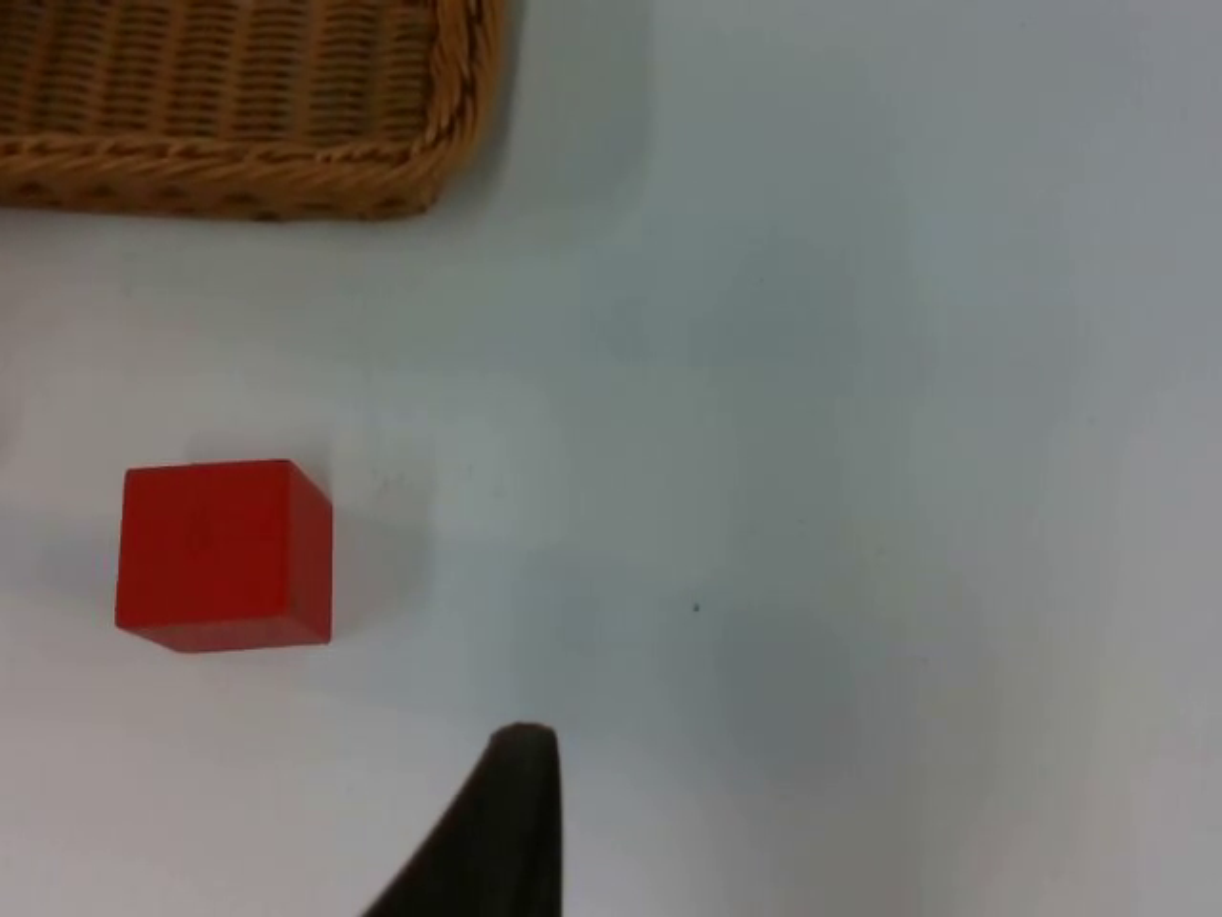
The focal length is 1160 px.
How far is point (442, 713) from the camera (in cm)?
37.4
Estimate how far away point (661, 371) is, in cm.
40.9
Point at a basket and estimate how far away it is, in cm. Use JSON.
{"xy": [251, 106], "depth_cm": 43.9}
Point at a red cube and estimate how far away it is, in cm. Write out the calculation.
Pixel: (222, 554)
Opposite edges: (119, 555), (333, 555)
Size in pixels = 333 - 119 = 214 px
Actual size ≈ 6.6 cm
Distance = focal length × actual size / size in pixels = 1160 × 6.6 / 214 = 35.8 cm
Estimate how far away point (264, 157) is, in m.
0.368
